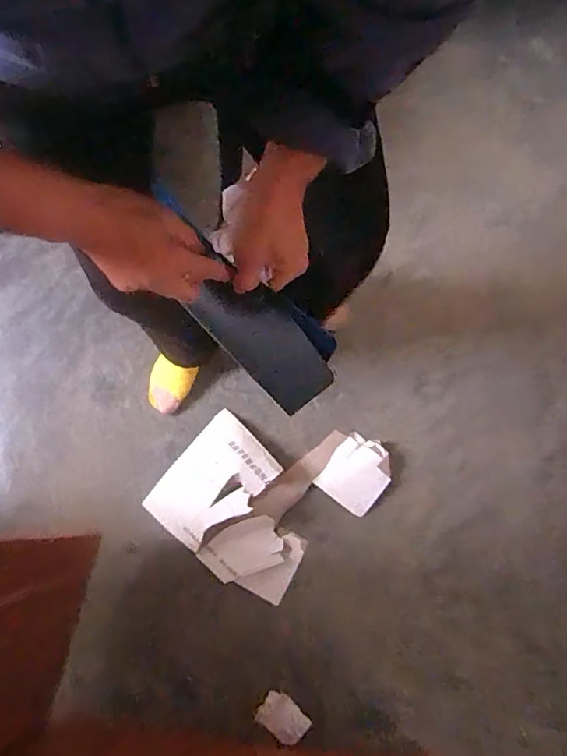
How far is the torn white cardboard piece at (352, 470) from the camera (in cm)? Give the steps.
Edges: (379, 442), (334, 501)
Real size: about 15.2 cm
Apparent size = sqrt((379 - 334)^2 + (501 - 442)^2) = 74 px
Focal length: about 510 px
Depth = focal length * real size / apparent size = 510 * 15.2 / 74 = 104.8 cm
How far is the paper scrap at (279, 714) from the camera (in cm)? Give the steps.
Edges: (263, 700), (303, 737)
Real size: about 9.9 cm
Apparent size = sqrt((303 - 263)^2 + (737 - 700)^2) = 54 px
Depth = focal length * real size / apparent size = 510 * 9.9 / 54 = 93.5 cm
